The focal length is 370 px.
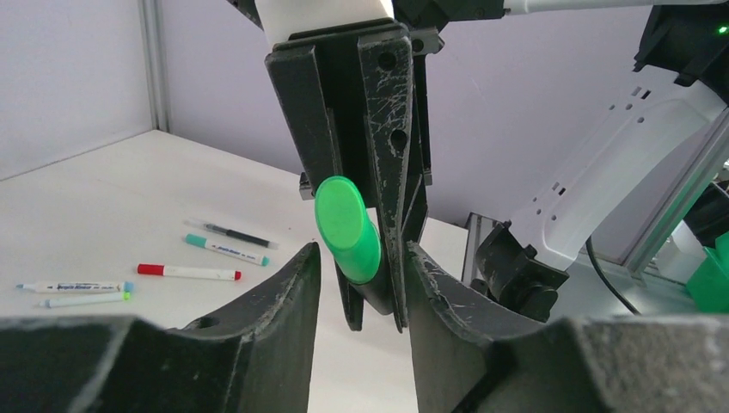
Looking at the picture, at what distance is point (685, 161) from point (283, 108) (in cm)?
69.1

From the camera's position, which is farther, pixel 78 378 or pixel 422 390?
pixel 422 390

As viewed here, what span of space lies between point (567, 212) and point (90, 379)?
0.392m

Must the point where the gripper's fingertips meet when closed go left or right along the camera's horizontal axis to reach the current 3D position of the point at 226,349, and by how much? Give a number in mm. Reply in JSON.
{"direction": "left", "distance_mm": 17}

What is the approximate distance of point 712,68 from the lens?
0.283 metres

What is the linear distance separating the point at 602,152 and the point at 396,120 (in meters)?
0.275

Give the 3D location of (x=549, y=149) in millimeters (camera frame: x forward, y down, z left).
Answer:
(645, -102, -321)

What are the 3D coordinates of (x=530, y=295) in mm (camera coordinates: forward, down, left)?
(375, 90, -168)

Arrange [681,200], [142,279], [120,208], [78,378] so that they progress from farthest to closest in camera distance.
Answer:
[681,200]
[120,208]
[142,279]
[78,378]

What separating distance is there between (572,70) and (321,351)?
56.1 cm

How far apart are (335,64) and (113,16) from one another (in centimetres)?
74.5

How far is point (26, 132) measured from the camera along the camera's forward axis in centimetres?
59.1

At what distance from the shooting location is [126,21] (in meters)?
0.701

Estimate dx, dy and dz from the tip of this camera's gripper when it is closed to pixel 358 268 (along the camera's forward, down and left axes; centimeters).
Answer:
(-2.4, 0.3, 0.1)

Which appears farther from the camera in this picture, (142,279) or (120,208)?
(120,208)

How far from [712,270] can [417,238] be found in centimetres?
68.3

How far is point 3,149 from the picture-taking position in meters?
0.567

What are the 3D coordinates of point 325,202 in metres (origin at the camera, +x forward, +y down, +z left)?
(0.113, -0.002, 0.013)

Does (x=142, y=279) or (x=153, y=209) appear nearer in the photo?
(x=142, y=279)

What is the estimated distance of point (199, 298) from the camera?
43.8 cm

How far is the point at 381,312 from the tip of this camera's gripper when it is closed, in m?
0.036

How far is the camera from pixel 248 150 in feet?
2.692

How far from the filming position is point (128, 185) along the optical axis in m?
0.610

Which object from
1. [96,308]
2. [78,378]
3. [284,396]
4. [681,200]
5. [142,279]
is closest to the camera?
[78,378]

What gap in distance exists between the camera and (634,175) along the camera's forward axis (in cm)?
32.9

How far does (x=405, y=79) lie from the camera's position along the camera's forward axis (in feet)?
0.495

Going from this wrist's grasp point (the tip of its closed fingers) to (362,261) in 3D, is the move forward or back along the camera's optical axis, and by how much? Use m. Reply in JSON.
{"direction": "back", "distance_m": 0.026}
